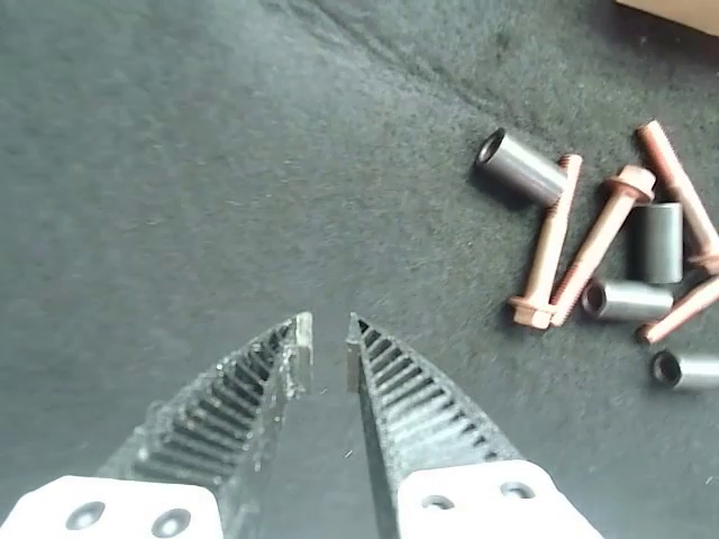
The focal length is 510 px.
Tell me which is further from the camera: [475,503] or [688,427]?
[688,427]

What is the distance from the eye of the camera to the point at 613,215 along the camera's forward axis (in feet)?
0.707

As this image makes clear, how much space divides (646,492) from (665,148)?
6.19 inches

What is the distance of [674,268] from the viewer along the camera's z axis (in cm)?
22.0

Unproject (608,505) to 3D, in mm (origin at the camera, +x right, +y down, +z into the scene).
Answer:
(117, 110, 233)

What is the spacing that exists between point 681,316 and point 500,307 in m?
0.083

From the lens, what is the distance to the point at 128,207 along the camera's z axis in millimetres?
191

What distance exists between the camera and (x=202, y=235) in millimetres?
196

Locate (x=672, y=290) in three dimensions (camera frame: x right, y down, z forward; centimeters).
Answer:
(14.4, 1.2, 23.1)

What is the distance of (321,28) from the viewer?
7.79 inches

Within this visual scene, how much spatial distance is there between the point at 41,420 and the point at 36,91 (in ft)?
0.398

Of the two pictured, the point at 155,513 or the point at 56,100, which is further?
the point at 56,100

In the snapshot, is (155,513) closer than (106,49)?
Yes

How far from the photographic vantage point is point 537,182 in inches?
8.12

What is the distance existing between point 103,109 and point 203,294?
7.7cm

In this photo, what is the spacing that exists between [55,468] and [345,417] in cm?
11.1

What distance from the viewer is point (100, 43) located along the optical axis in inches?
7.32

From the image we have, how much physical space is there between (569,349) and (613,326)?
0.080 feet

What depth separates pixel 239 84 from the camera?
0.637 feet

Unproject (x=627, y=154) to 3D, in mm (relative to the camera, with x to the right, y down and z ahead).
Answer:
(122, -48, 226)

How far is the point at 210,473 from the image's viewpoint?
0.085 m
